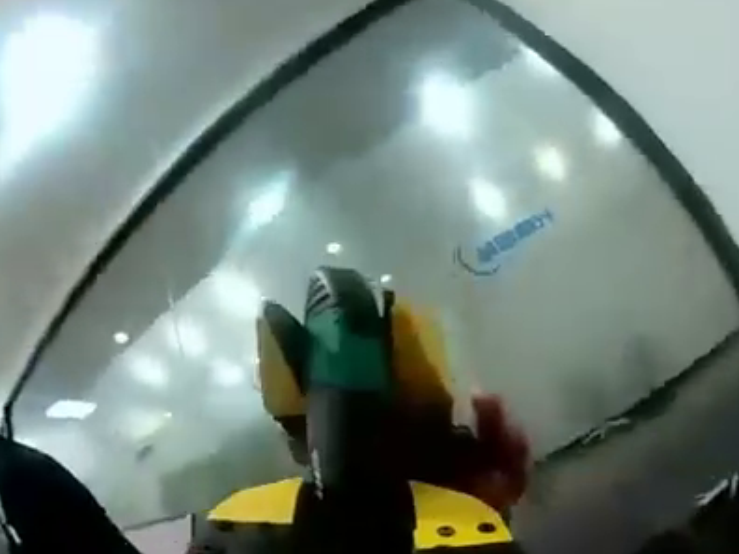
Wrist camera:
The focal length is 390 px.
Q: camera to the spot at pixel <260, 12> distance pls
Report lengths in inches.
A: 44.7
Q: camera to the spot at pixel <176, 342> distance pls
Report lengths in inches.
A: 50.3
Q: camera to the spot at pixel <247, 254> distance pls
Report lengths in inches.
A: 47.6
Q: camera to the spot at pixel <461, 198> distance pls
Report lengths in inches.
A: 36.8
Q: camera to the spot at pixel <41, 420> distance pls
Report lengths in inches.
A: 73.0
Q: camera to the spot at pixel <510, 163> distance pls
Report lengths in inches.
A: 35.3
